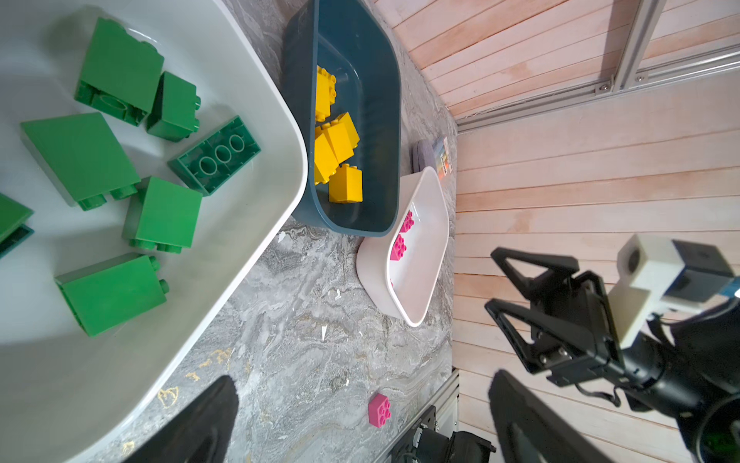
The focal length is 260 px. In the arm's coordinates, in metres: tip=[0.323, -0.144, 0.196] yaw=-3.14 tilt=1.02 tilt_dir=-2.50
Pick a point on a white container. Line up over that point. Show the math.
White container: pixel (78, 384)
Going straight down, the gripper lands at: (172, 319)
Gap right in the picture ≈ -0.051 m
Gap up in the picture ≈ -0.024 m
Picture right, in the arm's axes = (cos(yaw), sin(yaw)) = (cos(-3.14), sin(-3.14)) = (-1.000, -0.002)
Picture up, in the arm's axes = (-sin(yaw), cos(yaw)) = (0.002, -1.000)
Move = gap right · picture right + gap up · picture up = -0.051 · (-1.000, -0.002) + (-0.024) · (0.002, -1.000) = (0.051, 0.024) m
Goal = tip + move = (0.323, -0.144) + (0.051, 0.024) = (0.374, -0.120) m
Distance to move = √(0.051² + 0.024²) = 0.056 m
Lined up already (within 0.02 m)? 0.056 ≥ 0.02, so no
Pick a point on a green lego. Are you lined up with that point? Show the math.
Green lego: pixel (121, 66)
Going straight down, the gripper lands at: (172, 319)
Gap right in the picture ≈ -0.046 m
Gap up in the picture ≈ 0.152 m
Picture right, in the arm's axes = (cos(yaw), sin(yaw)) = (cos(-3.14), sin(-3.14)) = (-1.000, -0.002)
Picture up, in the arm's axes = (-sin(yaw), cos(yaw)) = (0.002, -1.000)
Move = gap right · picture right + gap up · picture up = -0.046 · (-1.000, -0.002) + 0.152 · (0.002, -1.000) = (0.046, -0.152) m
Goal = tip + move = (0.323, -0.144) + (0.046, -0.152) = (0.369, -0.296) m
Distance to move = √(0.046² + (-0.152)²) = 0.159 m
Lined up (within 0.02 m)? 0.159 ≥ 0.02, so no
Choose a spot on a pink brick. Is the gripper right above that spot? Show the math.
Pink brick: pixel (379, 407)
Going straight down, the gripper lands at: (172, 319)
Gap right in the picture ≈ 0.277 m
Gap up in the picture ≈ -0.172 m
Picture right, in the arm's axes = (cos(yaw), sin(yaw)) = (cos(-3.14), sin(-3.14)) = (-1.000, -0.002)
Picture up, in the arm's axes = (-sin(yaw), cos(yaw)) = (0.002, -1.000)
Move = gap right · picture right + gap up · picture up = 0.277 · (-1.000, -0.002) + (-0.172) · (0.002, -1.000) = (-0.277, 0.171) m
Goal = tip + move = (0.323, -0.144) + (-0.277, 0.171) = (0.046, 0.027) m
Distance to move = √((-0.277)² + 0.171²) = 0.326 m
Lined up (within 0.02 m)? 0.326 ≥ 0.02, so no
